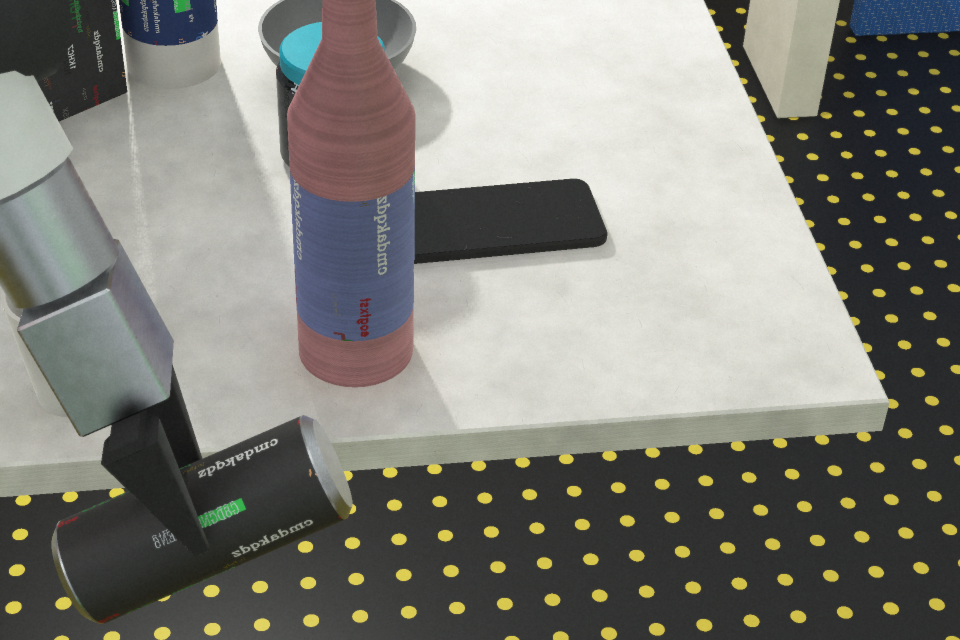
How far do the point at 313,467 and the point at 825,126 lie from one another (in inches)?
84.17

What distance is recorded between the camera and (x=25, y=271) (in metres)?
0.711

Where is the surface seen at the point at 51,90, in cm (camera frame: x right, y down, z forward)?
(-32.7, -17.5, 128.6)

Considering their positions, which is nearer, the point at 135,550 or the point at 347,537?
the point at 135,550

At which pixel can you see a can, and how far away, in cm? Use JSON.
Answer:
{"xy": [230, 508], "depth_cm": 76.9}

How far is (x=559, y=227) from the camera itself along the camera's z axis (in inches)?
47.78

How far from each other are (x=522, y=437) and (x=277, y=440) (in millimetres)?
321

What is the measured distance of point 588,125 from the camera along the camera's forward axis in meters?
1.328

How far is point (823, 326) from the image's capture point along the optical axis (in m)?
1.153

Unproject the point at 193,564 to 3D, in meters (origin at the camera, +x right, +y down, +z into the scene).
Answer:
(-0.132, 0.113, 0.776)

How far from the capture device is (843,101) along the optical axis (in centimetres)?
282.8

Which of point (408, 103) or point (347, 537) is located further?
point (347, 537)

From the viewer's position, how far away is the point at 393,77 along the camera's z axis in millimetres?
977

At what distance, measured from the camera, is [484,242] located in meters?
1.197

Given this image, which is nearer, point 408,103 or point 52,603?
point 408,103

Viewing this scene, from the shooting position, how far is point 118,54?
131.4 cm

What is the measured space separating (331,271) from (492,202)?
0.233 m

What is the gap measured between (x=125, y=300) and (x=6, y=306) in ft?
1.019
